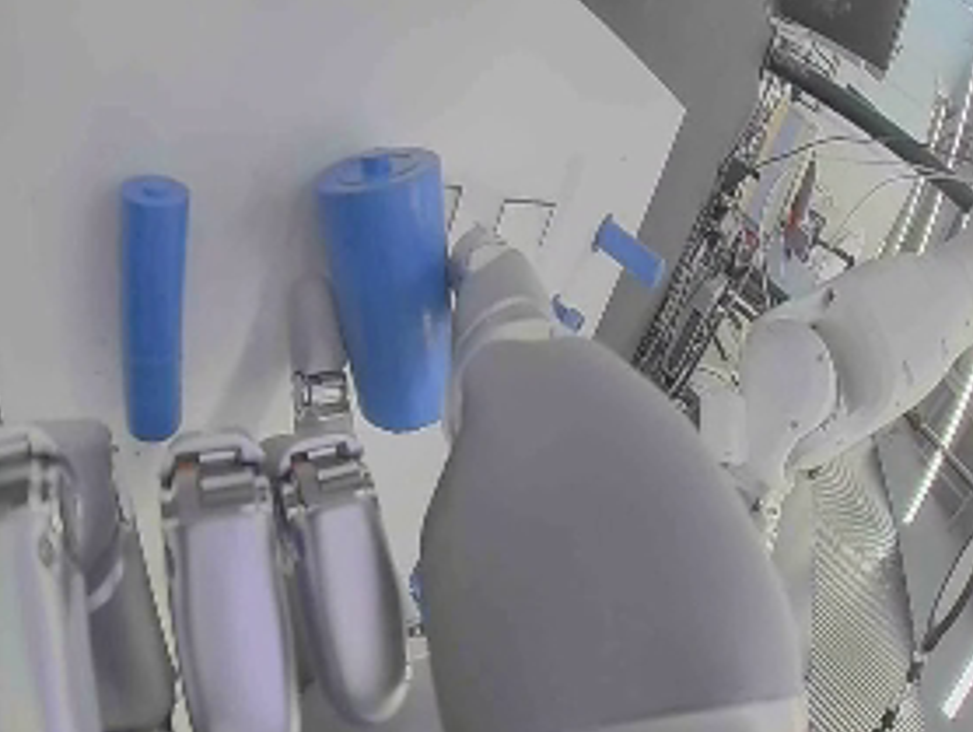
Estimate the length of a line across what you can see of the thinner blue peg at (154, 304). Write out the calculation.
Real size ≈ 5.0 cm
Edges: (154, 176), (154, 443)
Size in the image = 443 - 176 = 267 px
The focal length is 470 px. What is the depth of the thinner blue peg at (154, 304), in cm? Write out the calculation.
Depth = focal length * real size / size in the image = 470 * 5.0 / 267 = 8.8 cm
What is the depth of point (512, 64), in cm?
15.4
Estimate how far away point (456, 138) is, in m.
0.151
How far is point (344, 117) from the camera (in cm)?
11.8
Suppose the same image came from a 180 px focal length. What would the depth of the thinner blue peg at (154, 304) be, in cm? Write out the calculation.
Depth = focal length * real size / size in the image = 180 * 5.0 / 267 = 3.4 cm
